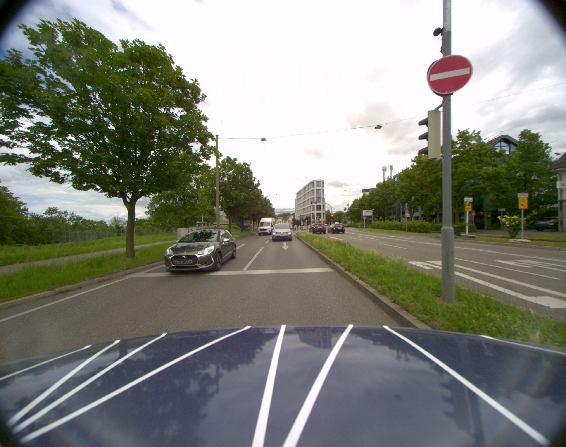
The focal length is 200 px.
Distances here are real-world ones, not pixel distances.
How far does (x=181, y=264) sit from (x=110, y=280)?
2.28 meters

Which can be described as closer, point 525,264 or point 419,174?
point 525,264

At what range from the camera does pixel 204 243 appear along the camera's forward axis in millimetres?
8444

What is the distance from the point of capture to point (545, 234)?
19.0 meters

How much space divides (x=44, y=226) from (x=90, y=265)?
196ft

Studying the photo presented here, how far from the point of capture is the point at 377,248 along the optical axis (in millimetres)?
12243

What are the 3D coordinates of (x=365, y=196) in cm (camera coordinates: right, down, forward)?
(3283, -1153, 7989)

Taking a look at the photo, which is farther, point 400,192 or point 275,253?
point 400,192

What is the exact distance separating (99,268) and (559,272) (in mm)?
14787

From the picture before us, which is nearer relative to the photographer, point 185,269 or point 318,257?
point 185,269

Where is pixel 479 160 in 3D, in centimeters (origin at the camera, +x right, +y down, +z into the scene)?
(2499, -826, 2541)

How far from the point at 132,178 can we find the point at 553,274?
15373 millimetres

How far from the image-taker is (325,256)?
8616 mm

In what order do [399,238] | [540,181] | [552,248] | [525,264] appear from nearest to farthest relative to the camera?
[525,264], [552,248], [399,238], [540,181]

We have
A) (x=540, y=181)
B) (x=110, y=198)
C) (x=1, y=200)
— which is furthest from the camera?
(x=1, y=200)

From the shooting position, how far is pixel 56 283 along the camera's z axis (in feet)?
17.0

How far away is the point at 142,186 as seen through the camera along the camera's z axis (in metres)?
8.05

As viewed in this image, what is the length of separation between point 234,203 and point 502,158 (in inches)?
1346

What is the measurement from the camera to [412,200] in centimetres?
3865

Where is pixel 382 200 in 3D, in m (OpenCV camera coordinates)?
(27.33, -7.13, 55.13)

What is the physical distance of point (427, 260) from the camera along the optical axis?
8390 mm

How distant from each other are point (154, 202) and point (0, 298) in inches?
1107

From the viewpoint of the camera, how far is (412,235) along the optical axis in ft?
75.4
